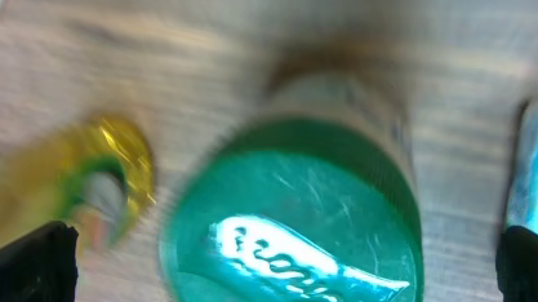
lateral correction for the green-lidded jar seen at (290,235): Left 0.1 centimeters.
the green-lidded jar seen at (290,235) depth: 8.8 centimeters.
